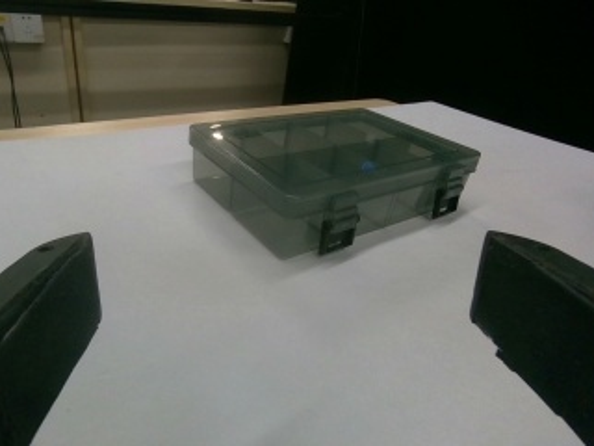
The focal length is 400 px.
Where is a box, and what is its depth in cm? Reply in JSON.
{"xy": [318, 177], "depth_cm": 25.8}
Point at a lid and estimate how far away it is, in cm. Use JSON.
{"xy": [301, 158], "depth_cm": 28.7}
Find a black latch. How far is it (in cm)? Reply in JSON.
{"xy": [342, 218], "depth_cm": 24.5}
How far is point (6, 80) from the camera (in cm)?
124.1
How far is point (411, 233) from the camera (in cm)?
29.4
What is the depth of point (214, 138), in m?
0.292
